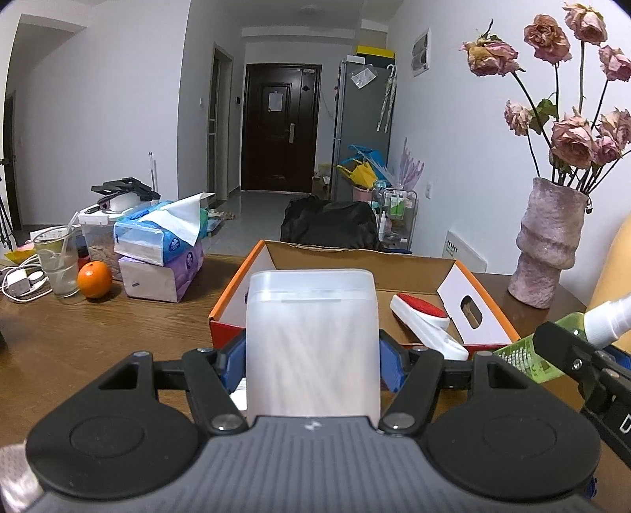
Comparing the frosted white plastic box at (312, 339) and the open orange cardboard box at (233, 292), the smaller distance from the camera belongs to the frosted white plastic box.
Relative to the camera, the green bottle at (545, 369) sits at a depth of 11.9 centimetres.
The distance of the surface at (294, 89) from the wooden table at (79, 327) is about 456.1 centimetres.
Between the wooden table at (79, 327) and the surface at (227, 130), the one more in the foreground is the wooden table at (79, 327).
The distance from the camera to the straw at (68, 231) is 37.0 centimetres.
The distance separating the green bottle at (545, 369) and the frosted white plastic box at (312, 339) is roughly 13.3 centimetres.
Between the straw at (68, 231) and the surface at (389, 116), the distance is 288.4 centimetres.
